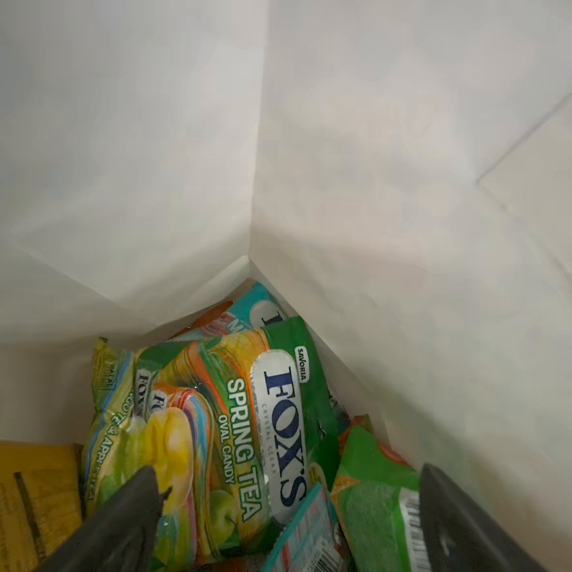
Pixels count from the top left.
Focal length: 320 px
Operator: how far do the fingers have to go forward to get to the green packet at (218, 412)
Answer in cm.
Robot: 8.8 cm.
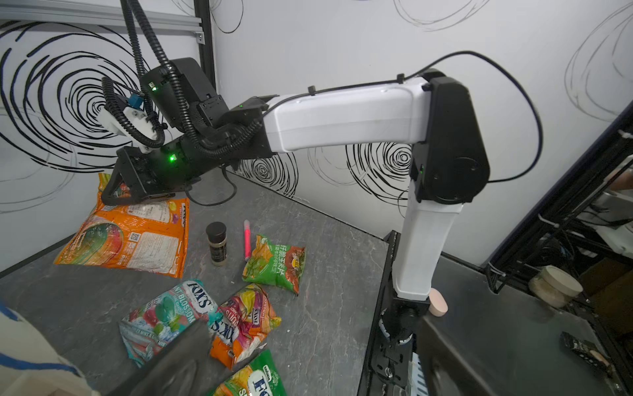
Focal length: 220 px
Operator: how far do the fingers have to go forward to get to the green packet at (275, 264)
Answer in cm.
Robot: 32.9 cm.
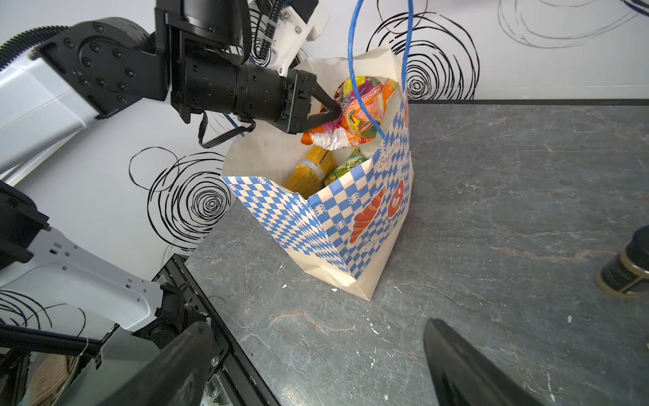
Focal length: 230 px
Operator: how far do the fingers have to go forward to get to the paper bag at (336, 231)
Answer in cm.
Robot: 14.3 cm.
